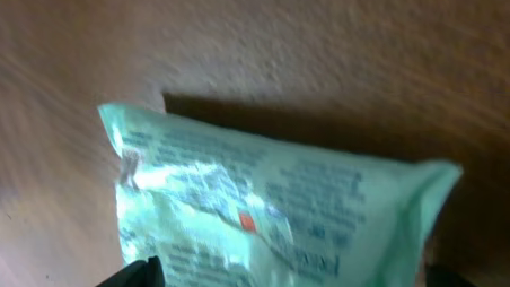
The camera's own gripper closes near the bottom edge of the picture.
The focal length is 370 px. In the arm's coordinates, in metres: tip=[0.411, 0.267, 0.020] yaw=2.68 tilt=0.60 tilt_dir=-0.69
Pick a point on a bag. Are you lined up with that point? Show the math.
Bag: at (284, 225)
Going straight down, the gripper lands at: (284, 283)
Gap right in the image ≈ -0.001 m
Gap up in the image ≈ 0.016 m
Image right, in the arm's axes = (cos(yaw), sin(yaw)) = (cos(2.68), sin(2.68)) = (-0.895, 0.445)
Image up, in the arm's axes = (-sin(yaw), cos(yaw)) = (-0.445, -0.895)
Move = gap right × image right + gap up × image up = -0.001 × (-0.895, 0.445) + 0.016 × (-0.445, -0.895) = (-0.006, -0.015) m
Goal = tip + move = (0.411, 0.267) + (-0.006, -0.015) = (0.405, 0.252) m
Length of the move = √((-0.006)² + (-0.015)²) = 0.016 m
Lined up (within 0.02 m)? 0.016 < 0.02, so yes
